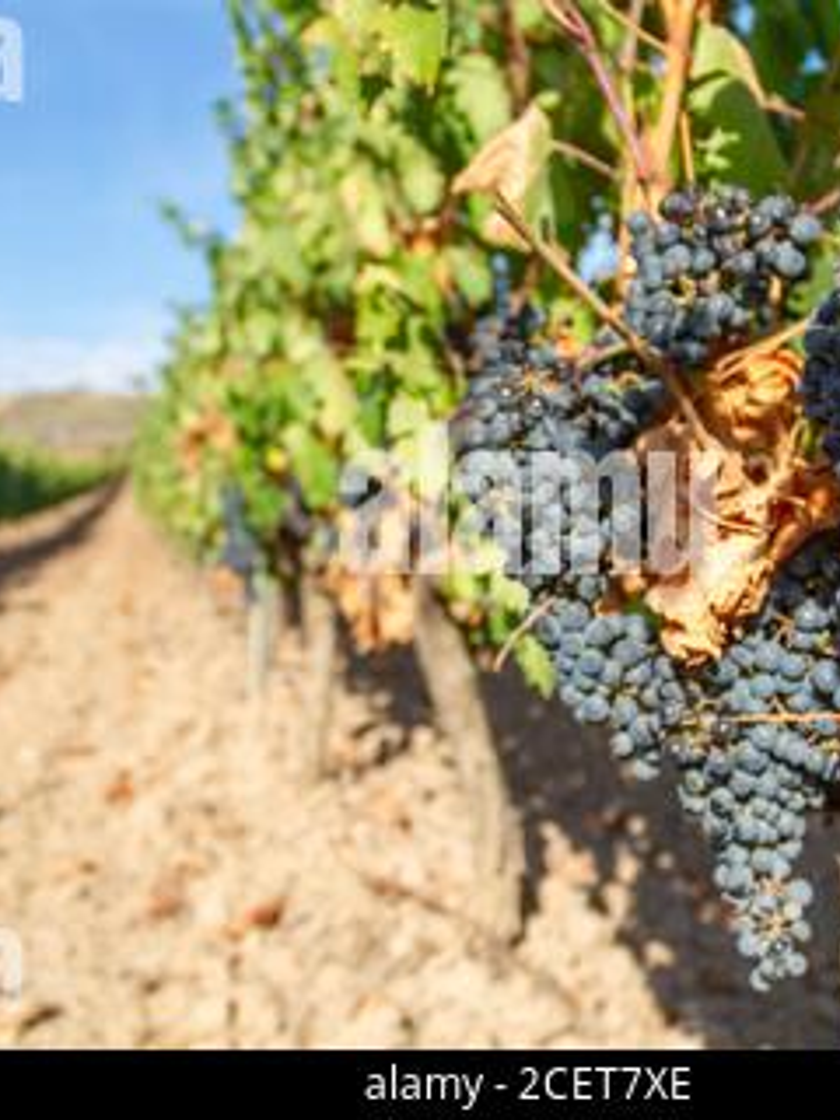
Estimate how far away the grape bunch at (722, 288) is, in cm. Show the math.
Edges: (628, 247), (818, 247)
Actual span ≈ 7.2 cm
Apparent span = 818 − 628 = 190 px
Focal length ≈ 1370 px
Distance = focal length × actual span ÷ apparent span = 1370 × 7.2 ÷ 190 = 51.9 cm
